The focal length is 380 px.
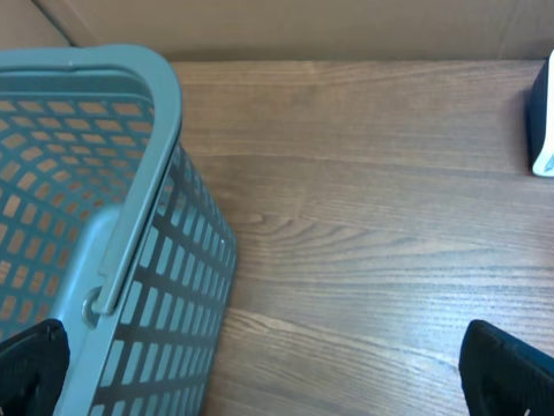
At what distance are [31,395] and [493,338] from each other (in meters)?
0.10

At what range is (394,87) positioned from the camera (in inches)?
20.51

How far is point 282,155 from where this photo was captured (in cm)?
52.0

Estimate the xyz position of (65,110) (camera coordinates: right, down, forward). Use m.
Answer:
(-0.184, -0.085, 0.315)

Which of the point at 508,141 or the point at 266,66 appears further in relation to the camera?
the point at 266,66

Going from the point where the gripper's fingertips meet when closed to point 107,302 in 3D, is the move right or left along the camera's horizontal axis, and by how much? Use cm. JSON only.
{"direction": "left", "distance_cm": 7.8}

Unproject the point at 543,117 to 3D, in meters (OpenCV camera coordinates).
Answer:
(0.277, -0.095, 0.403)

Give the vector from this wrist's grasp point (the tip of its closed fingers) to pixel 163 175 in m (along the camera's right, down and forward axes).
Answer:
(-0.060, -0.053, 0.118)

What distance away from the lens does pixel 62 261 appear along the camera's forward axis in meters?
0.48

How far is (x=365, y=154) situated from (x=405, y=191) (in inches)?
2.80

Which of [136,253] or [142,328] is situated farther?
[142,328]

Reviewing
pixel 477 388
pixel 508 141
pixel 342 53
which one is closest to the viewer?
pixel 477 388

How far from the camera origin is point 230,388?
41.9cm

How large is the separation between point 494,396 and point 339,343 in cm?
35.0

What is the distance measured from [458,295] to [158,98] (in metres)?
0.36

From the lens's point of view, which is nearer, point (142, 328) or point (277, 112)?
point (142, 328)

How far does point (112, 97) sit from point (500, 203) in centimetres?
41.2

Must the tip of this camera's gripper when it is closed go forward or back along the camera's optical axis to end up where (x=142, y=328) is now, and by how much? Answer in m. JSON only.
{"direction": "forward", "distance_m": 0.148}

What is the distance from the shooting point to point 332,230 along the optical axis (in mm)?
463

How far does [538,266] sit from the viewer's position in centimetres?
39.9

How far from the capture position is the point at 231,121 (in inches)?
22.14

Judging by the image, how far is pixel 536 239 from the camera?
409 millimetres

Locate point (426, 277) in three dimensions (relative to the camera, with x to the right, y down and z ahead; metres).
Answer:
(0.163, 0.077, 0.419)

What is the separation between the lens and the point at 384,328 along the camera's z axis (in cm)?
40.8

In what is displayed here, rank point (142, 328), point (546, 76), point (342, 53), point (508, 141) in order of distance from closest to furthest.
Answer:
point (142, 328)
point (546, 76)
point (508, 141)
point (342, 53)

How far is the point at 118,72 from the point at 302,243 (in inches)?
11.37

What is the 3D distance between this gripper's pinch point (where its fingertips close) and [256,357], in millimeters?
358
